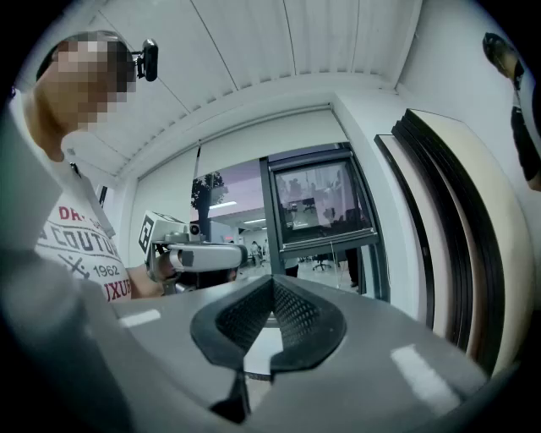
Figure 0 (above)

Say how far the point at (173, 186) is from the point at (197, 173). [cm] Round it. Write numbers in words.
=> Forty-one centimetres.
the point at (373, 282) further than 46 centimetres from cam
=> Yes.
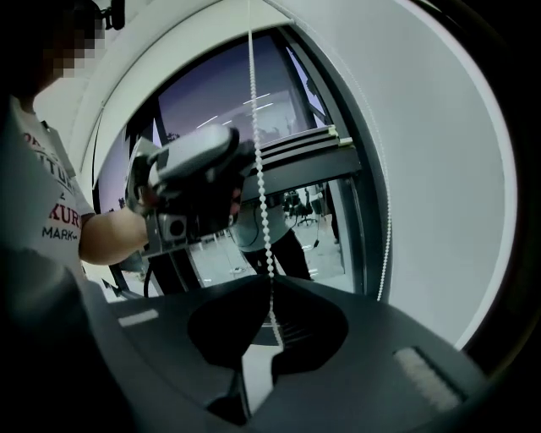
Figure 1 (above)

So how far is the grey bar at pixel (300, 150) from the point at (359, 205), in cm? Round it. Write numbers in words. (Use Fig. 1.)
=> Twenty-five centimetres.
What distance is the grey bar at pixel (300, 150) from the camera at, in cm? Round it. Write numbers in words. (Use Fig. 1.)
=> Twenty-nine centimetres.
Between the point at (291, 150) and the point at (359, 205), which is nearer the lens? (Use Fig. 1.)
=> The point at (291, 150).
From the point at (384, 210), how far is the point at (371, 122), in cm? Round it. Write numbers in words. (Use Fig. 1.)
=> Twenty centimetres.
